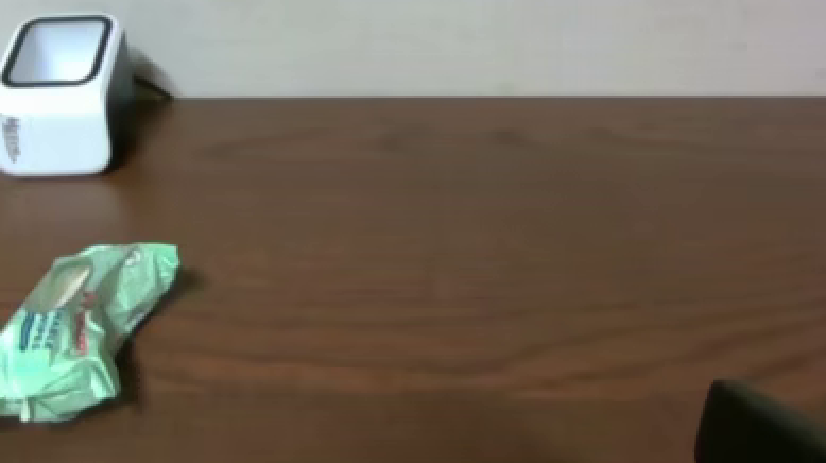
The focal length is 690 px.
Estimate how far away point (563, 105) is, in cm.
59.5
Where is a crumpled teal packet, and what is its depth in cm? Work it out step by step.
Position in the image: (69, 334)
Edges: (12, 418), (154, 243)
Span in pixels = sqrt((154 - 12)**2 + (418 - 243)**2) = 225 px
True span ~ 10.8 cm
Depth = focal length * true span / span in pixels = 690 * 10.8 / 225 = 33.1 cm
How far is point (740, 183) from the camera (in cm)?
47.6
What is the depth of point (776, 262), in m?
0.399
